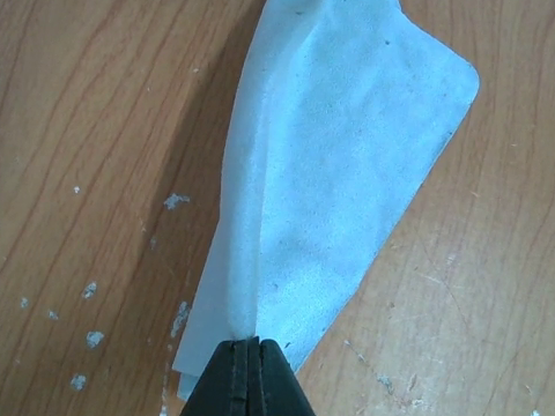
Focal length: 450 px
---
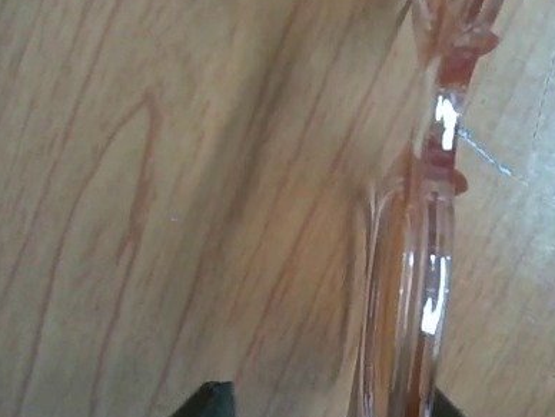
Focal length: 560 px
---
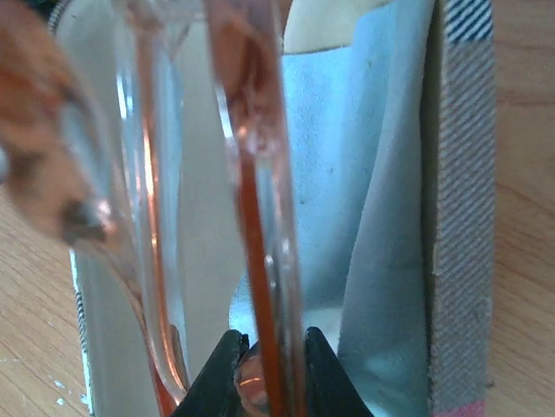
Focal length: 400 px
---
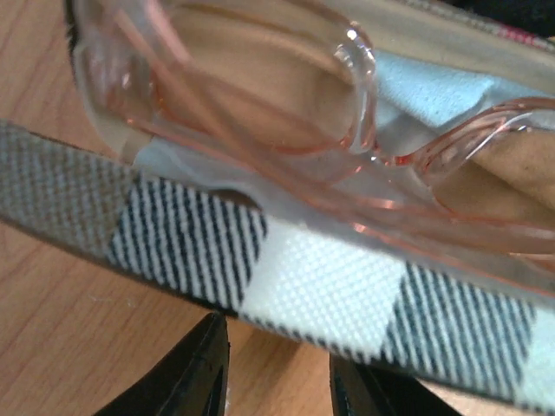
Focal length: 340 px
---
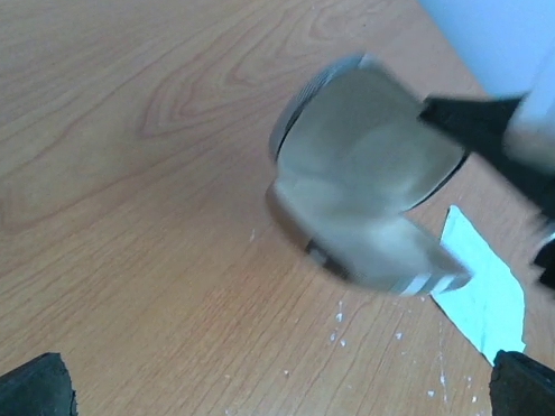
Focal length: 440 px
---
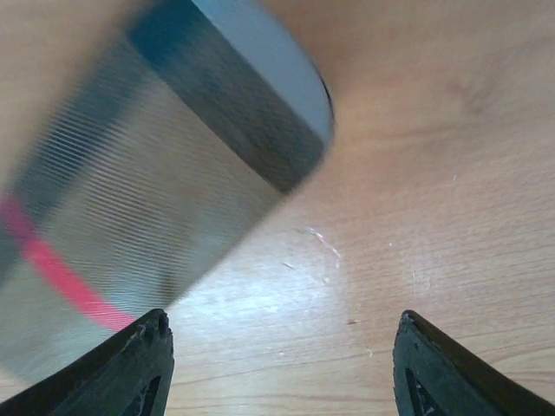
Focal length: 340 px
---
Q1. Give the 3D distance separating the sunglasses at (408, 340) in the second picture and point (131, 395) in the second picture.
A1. ~5.7 cm

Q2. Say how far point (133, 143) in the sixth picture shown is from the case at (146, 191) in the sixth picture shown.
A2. ~1.7 cm

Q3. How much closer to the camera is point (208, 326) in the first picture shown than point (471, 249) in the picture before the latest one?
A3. 31.9 cm

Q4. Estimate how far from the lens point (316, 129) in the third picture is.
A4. ~10.6 cm

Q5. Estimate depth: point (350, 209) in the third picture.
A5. ~10.5 cm

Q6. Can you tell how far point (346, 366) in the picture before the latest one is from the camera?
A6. ~27.3 cm

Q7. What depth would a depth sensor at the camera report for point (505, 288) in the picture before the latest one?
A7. ~45.6 cm

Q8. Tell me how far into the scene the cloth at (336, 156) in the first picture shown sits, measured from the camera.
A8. ~14.3 cm

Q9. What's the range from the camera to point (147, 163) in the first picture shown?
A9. ~13.5 cm

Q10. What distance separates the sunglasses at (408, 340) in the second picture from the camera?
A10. ~10.7 cm

